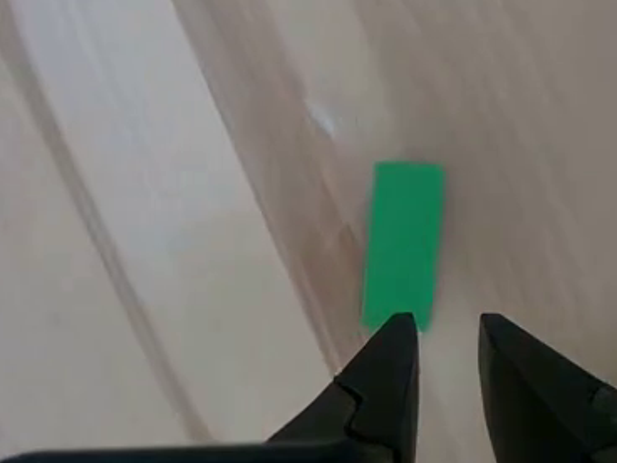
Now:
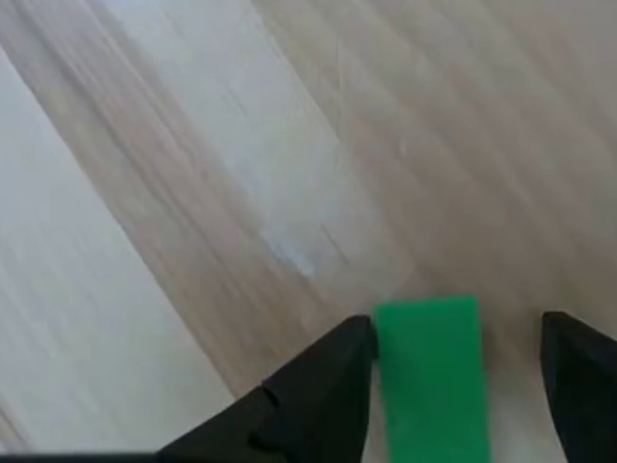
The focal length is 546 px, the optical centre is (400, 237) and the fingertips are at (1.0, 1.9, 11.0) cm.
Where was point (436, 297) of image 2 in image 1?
[415, 162]
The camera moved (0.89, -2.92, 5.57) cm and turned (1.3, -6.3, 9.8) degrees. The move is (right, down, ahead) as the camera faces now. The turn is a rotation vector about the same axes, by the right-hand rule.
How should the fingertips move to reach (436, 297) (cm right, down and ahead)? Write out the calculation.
Same point in image 1: (415, 162)
Lens distortion: small
With the camera's turn undone = (415, 162) rotated by (-1.3, 6.3, -9.8) degrees = (463, 167)
Shift in y = 167 - 297 = -130 px
Pixels from centre = 167 - 237 = -70 px
Depth = (focal length · move down - pixels from centre · move ahead) / shift = (546 · (-2.92) - (-70) · 5.57) / (-130) = (-1594.32 - (-389.9)) / (-130) = -1204.42 / (-130) = 9.3 cm
Right of the camera = (x - centre x) · depth / focal length = (436 - 400) · 9.3 / 546 = 0.6 cm
Down from the camera = (y - centre y) · depth / focal length = (297 - 237) · 9.3 / 546 = 1.0 cm
From the fingertips = (right, down, depth) - fingertips = (0.6, 1.0, 9.3) - (1.0, 1.9, 11.0) = (-0.4, -0.9, -1.7) cm
Between the fingers? maybe
